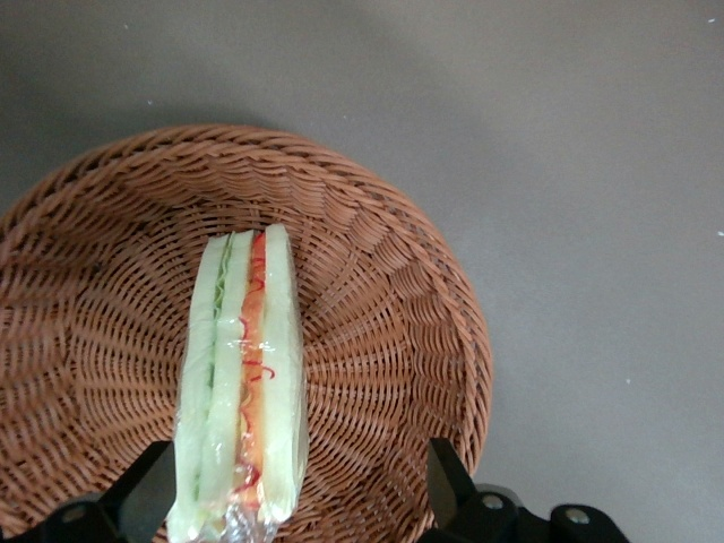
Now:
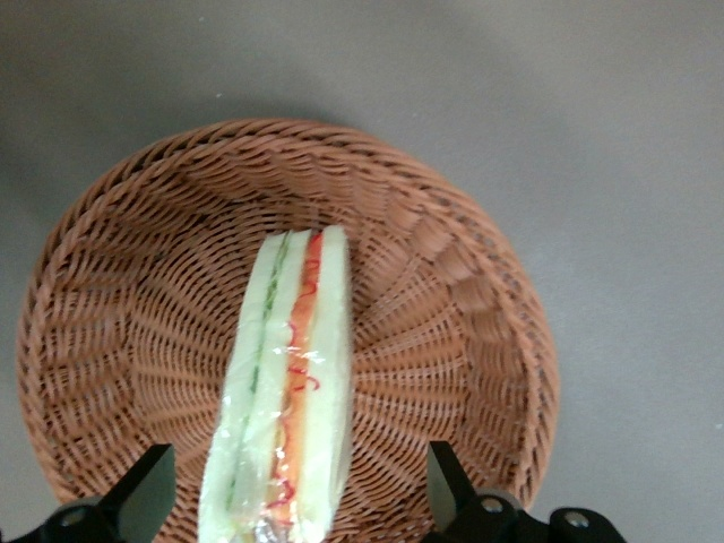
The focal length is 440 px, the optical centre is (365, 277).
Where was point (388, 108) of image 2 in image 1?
[319, 111]
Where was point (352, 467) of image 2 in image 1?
[310, 457]
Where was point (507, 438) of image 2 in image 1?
[450, 410]
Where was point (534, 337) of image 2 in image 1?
[467, 315]
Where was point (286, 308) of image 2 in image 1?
[236, 305]
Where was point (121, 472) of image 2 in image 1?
[72, 490]
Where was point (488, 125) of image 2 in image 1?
[413, 124]
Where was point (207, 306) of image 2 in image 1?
[153, 312]
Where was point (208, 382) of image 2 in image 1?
[159, 390]
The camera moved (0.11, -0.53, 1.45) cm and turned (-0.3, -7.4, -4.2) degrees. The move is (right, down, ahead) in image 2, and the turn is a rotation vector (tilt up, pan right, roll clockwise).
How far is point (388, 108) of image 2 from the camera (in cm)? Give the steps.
Match in image 1: (319, 111)
Lens distortion: small
Without the rotation = (319, 111) rotated by (0.3, 7.4, 4.2) degrees = (388, 108)
Disparity in x = 388 - 388 = 0 px, too small to triangulate
Depth ~ 25.2 cm
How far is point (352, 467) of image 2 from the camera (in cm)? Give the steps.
Match in image 1: (310, 457)
Lens distortion: small
Without the rotation = (310, 457) rotated by (0.3, 7.4, 4.2) degrees = (354, 450)
Disparity in y = 450 - 467 = -17 px
Pixels from centre = 450 - 277 = 173 px
Depth = (focal length * move down - pixels from centre * move ahead) / disparity = (440 * (-0.53) - 173 * 1.45) / (-17) = (-233.2 - 250.85) / (-17) = -484.05 / (-17) = 28.5 cm
